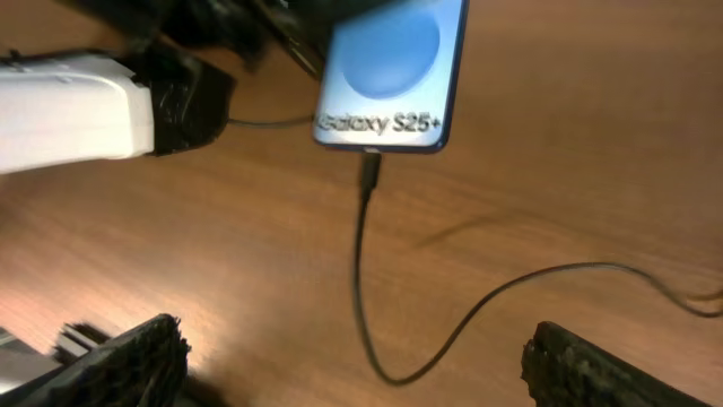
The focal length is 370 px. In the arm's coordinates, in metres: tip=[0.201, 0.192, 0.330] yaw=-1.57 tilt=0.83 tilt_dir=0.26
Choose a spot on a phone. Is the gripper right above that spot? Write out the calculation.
Phone: at (395, 50)
Going straight down, the gripper lands at: (442, 341)
Error right in the image ≈ 0.004 m
Error up in the image ≈ 0.146 m
Image right, in the arm's axes = (cos(yaw), sin(yaw)) = (cos(-1.57), sin(-1.57)) = (0.001, -1.000)
Image up, in the arm's axes = (-sin(yaw), cos(yaw)) = (1.000, 0.001)
Move = error right × image right + error up × image up = 0.004 × (0.001, -1.000) + 0.146 × (1.000, 0.001) = (0.146, -0.004) m
Goal = tip + move = (0.201, 0.192) + (0.146, -0.004) = (0.347, 0.188) m
Distance to move = √(0.146² + (-0.004)²) = 0.146 m
Lined up (within 0.02 m)? 0.146 ≥ 0.02, so no
